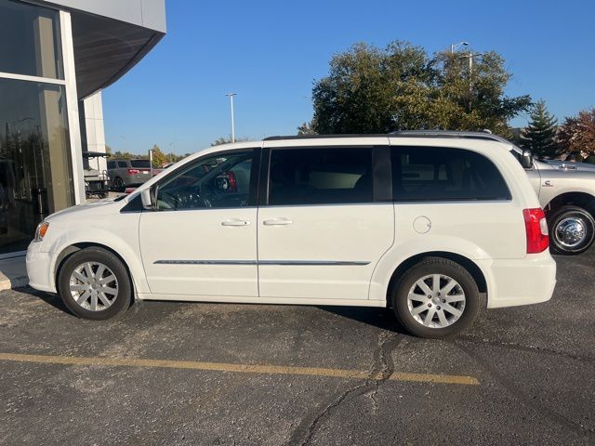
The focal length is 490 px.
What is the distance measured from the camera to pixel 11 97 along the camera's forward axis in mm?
8367

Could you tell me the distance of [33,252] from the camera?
16.3 feet

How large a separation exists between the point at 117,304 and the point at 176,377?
1.42m

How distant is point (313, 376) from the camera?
368 centimetres

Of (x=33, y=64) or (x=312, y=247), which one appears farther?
(x=33, y=64)

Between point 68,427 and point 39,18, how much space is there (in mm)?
7829

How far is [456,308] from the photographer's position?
426 centimetres

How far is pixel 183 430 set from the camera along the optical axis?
2.99 metres

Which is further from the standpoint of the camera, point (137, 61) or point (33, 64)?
point (137, 61)

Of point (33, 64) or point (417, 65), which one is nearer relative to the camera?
point (33, 64)

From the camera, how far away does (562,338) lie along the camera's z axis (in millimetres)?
4383

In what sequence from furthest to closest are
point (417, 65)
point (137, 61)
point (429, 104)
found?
1. point (417, 65)
2. point (429, 104)
3. point (137, 61)

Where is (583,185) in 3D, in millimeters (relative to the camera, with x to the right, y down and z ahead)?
(4391, -578, 7492)

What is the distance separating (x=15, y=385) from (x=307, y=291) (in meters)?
2.40

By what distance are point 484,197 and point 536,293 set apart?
929 mm

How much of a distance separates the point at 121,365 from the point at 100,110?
2434 centimetres

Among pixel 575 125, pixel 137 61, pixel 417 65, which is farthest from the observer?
pixel 575 125

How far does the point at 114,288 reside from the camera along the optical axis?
15.7 feet

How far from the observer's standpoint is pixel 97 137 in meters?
25.1

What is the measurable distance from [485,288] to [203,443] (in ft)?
8.92

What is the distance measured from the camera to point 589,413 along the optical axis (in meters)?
3.09

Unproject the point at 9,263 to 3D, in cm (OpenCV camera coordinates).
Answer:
(-451, 63, 764)

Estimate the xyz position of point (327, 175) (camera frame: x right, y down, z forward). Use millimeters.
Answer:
(274, -435, 4430)
